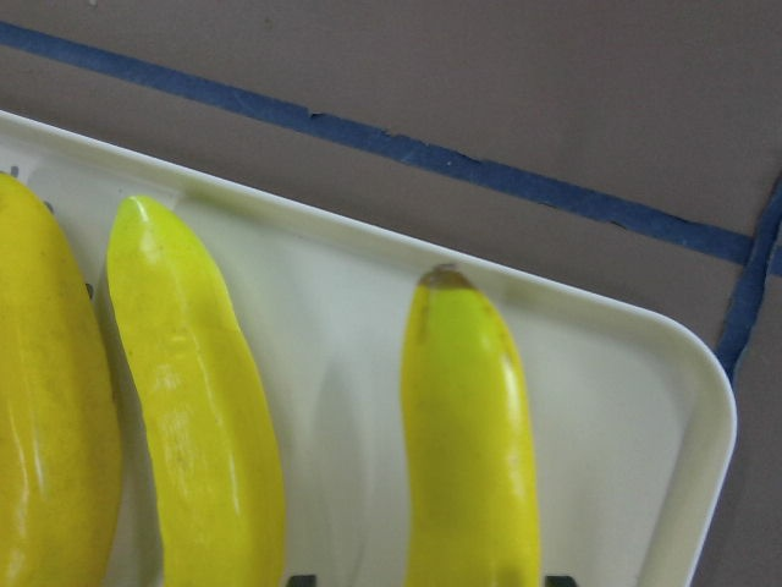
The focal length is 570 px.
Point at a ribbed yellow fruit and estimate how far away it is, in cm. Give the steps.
Location: (468, 431)
Edge pixels: (404, 428), (529, 425)
Apparent size = sqrt((529 - 404)^2 + (428 - 425)^2) = 125 px
Actual size: about 3.6 cm
Depth = focal length * actual size / apparent size = 570 * 3.6 / 125 = 16.4 cm
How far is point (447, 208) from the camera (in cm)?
20.6
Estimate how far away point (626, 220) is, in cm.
19.5
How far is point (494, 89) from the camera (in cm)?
20.6
